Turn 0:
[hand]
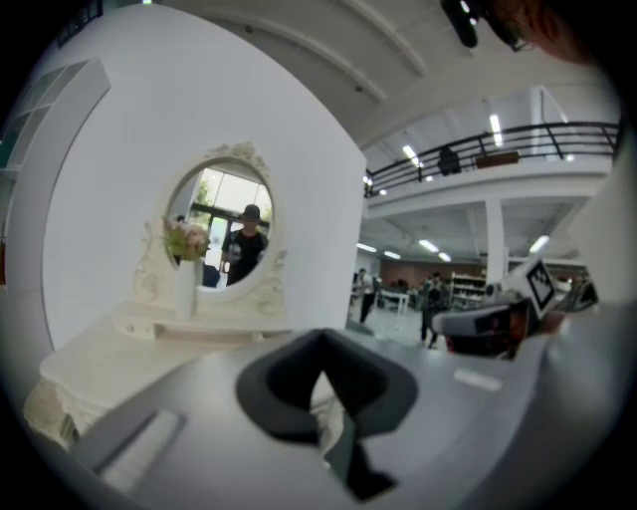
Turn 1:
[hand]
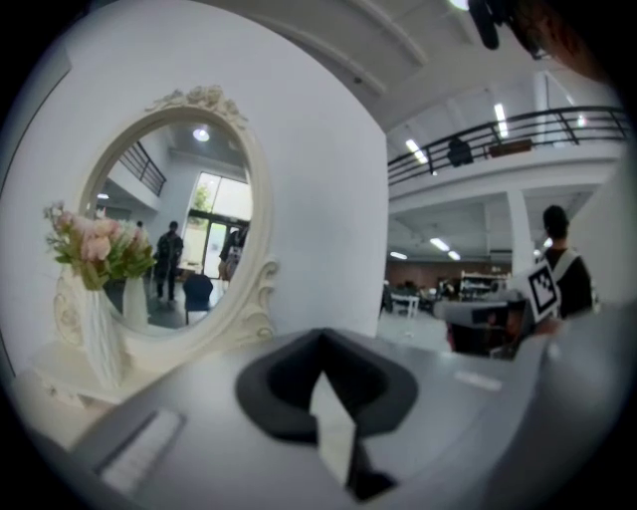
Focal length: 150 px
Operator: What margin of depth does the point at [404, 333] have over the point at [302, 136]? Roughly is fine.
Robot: Just about 9 ft.
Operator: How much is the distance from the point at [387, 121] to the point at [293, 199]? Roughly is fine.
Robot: About 15 ft.
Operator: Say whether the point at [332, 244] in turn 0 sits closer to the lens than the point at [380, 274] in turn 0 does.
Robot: yes
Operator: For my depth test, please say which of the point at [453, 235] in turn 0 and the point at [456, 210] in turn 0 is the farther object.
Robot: The point at [453, 235] in turn 0, I'd say.
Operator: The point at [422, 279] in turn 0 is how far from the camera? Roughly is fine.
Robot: Looks like 17 ft.
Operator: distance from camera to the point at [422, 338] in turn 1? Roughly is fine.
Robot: 10 ft, roughly.
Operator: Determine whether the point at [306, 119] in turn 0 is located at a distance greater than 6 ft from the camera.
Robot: no
